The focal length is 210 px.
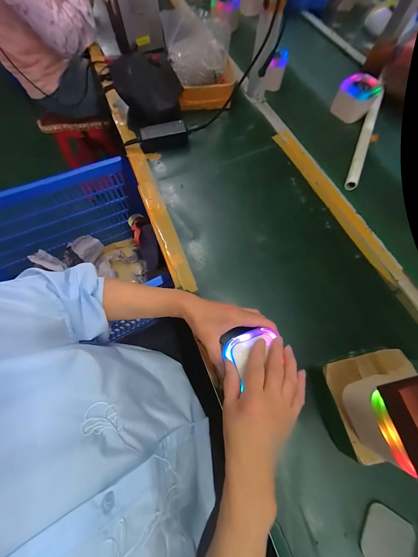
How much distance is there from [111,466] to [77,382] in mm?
84

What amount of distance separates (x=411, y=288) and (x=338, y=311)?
0.178 meters

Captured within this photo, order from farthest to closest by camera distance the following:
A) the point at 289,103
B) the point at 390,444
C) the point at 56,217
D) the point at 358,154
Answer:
the point at 56,217, the point at 289,103, the point at 358,154, the point at 390,444

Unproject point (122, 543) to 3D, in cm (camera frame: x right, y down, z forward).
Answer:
(-7.2, 22.0, 17.1)

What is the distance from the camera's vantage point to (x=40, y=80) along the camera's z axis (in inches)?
31.74

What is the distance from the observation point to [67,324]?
291mm

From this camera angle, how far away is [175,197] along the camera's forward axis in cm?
48.2

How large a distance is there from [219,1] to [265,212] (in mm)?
825

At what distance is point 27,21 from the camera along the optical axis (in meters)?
0.657

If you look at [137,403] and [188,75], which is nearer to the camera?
[137,403]

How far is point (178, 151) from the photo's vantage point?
549 millimetres

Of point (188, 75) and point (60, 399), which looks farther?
point (188, 75)

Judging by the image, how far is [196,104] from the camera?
0.584m

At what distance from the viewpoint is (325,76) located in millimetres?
810

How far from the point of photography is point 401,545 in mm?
277

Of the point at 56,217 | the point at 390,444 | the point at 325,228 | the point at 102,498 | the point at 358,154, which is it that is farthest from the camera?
the point at 56,217

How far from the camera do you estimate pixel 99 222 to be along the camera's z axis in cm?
85.0

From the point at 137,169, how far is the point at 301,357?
55.7cm

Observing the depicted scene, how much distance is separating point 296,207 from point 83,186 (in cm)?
68.1

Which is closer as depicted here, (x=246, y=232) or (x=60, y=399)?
(x=60, y=399)

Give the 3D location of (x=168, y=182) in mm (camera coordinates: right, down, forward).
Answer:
(-98, -233, 501)

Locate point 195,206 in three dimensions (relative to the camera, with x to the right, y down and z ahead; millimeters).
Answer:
(-30, -164, 471)

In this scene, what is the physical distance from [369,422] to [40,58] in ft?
4.482
